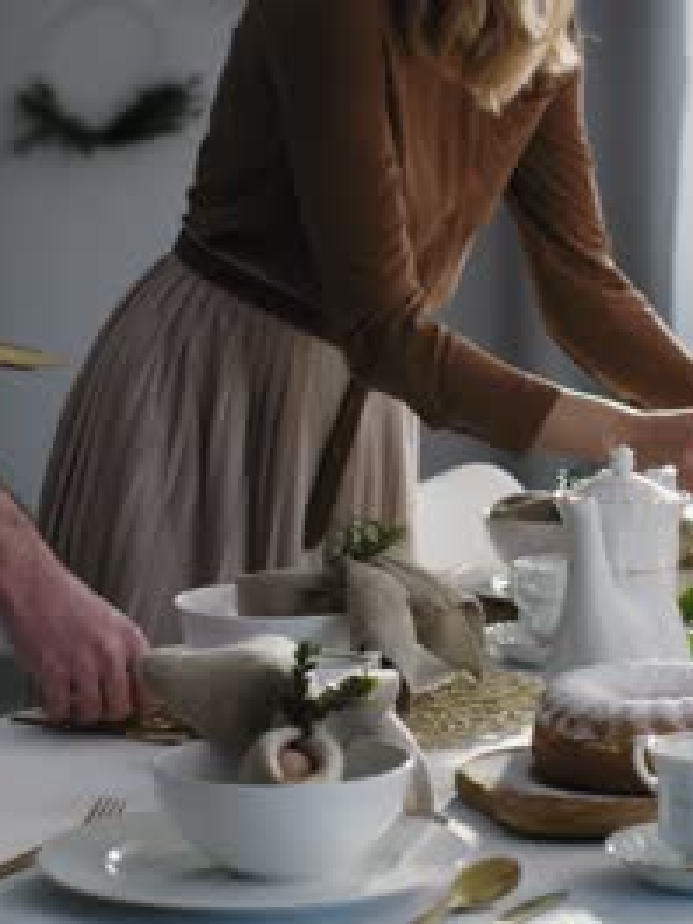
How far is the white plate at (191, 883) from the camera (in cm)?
232.3
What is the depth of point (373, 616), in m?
2.875
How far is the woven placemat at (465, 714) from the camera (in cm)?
285.9
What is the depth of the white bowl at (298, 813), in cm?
226.9
